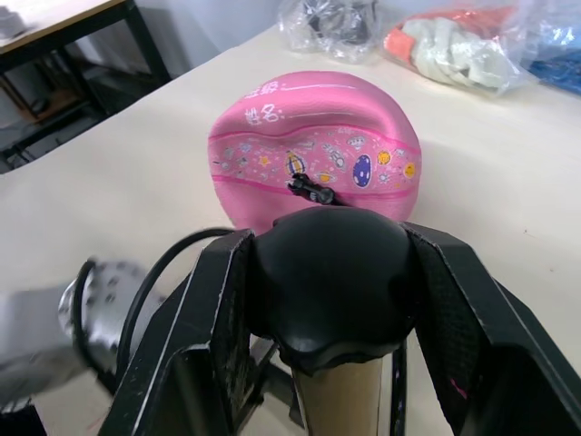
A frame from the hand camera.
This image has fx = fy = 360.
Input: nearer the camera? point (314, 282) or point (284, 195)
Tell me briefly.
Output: Point (314, 282), it seems.
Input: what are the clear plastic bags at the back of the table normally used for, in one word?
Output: packaging
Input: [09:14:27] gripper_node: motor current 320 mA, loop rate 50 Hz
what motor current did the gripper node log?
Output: the logged motor current was 320 mA.
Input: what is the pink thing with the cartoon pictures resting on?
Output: on the white table
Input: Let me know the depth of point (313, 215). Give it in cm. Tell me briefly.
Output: Looks like 9.1 cm.
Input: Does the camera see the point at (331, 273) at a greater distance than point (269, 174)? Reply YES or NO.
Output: NO
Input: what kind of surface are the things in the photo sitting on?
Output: they're on a plain white or cream tabletop.
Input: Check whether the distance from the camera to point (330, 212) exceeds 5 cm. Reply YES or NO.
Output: YES
